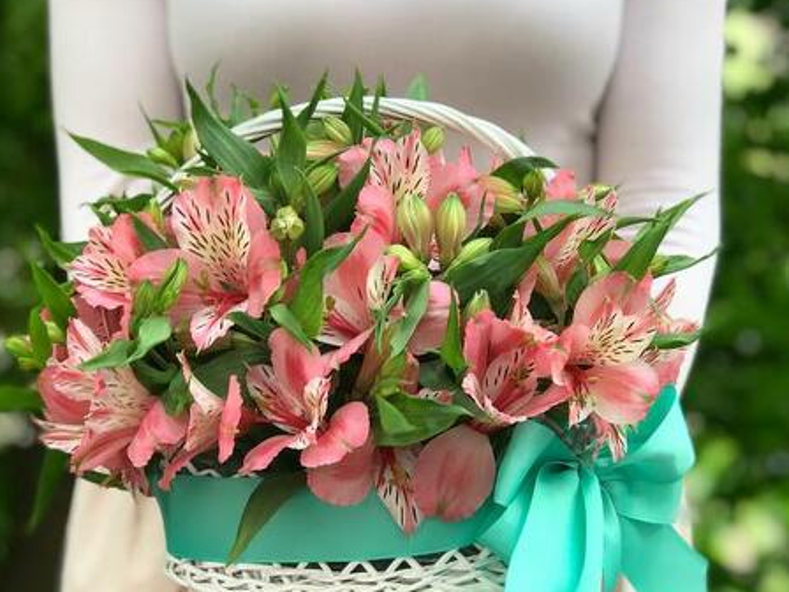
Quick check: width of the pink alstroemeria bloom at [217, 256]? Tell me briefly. The pink alstroemeria bloom at [217, 256]: about 5.9 cm.
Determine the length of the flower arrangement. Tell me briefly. It measures roughly 28.0 cm.
